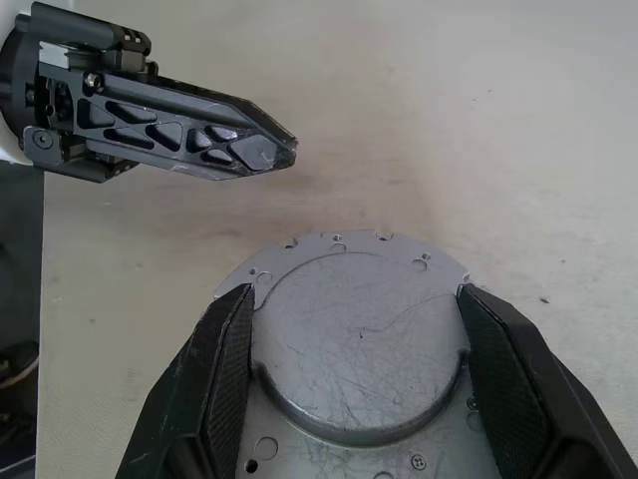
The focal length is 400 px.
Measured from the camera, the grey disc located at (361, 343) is 9 cm away.
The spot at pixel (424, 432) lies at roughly 8 cm from the camera.
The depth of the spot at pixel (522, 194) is 18 cm.
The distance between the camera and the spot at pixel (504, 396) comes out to 8 cm.
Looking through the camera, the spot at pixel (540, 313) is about 13 cm away.
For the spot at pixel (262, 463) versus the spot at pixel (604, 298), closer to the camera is the spot at pixel (262, 463).
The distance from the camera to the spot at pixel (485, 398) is 8 cm.
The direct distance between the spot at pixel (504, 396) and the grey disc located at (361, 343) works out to 3 cm.
